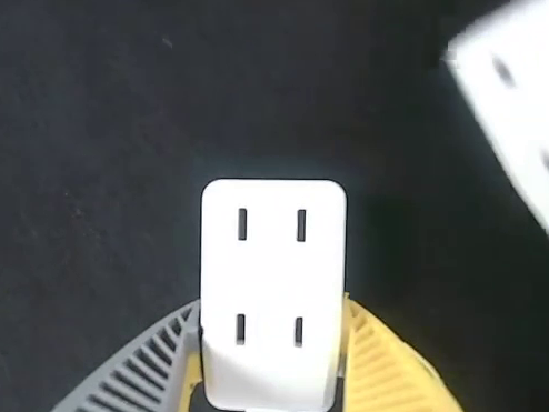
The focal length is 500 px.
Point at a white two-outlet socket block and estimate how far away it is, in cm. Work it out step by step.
Pixel: (272, 232)
Edge pixels: (201, 306), (341, 309)
Span in pixels = sqrt((341 - 201)^2 + (309 - 306)^2) = 140 px
True span: about 3.0 cm
Depth = focal length * true span / span in pixels = 500 * 3.0 / 140 = 10.7 cm
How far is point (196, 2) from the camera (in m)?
0.124
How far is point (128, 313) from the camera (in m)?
0.140
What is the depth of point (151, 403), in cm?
9.1
